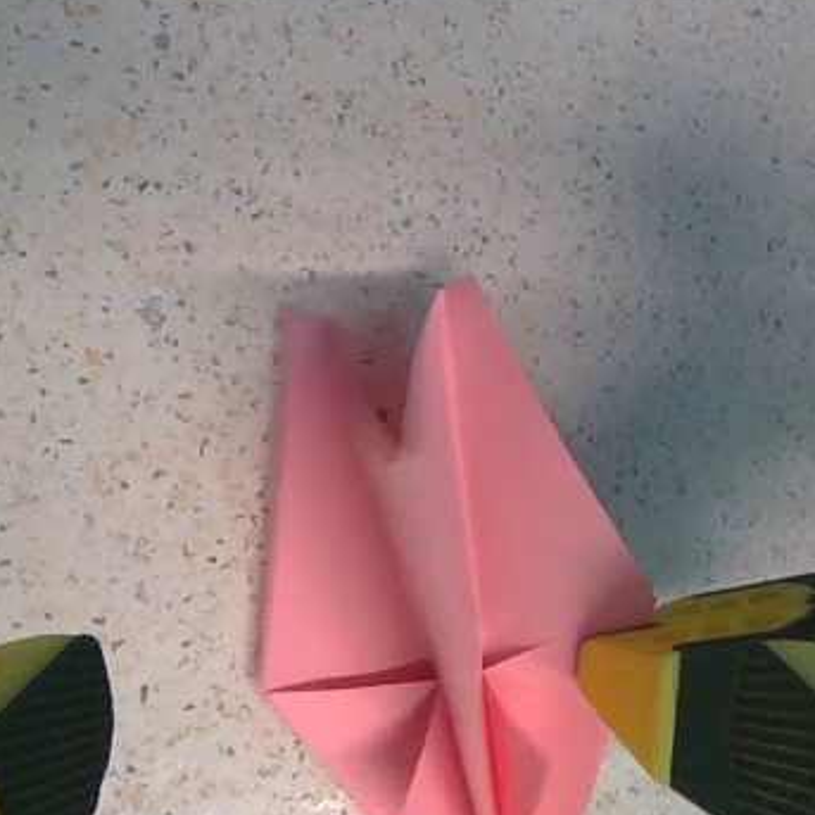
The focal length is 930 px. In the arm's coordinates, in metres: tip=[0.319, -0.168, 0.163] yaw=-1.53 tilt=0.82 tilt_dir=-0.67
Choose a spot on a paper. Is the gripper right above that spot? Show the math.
Paper: pixel (445, 561)
Where the gripper would land: (56, 550)
Error right in the picture ≈ 0.105 m
Error up in the picture ≈ -0.007 m
Picture right, in the arm's axes = (cos(yaw), sin(yaw)) = (cos(-1.53), sin(-1.53)) = (0.041, -0.999)
Picture up, in the arm's axes = (-sin(yaw), cos(yaw)) = (0.999, 0.041)
Move = error right · picture right + error up · picture up = 0.105 · (0.041, -0.999) + (-0.007) · (0.999, 0.041) = (-0.003, -0.105) m
New position = tip + move = (0.319, -0.168) + (-0.003, -0.105) = (0.316, -0.273) m
Distance to move = √((-0.003)² + (-0.105)²) = 0.105 m
Lined up (within 0.02 m)? 0.105 ≥ 0.02, so no
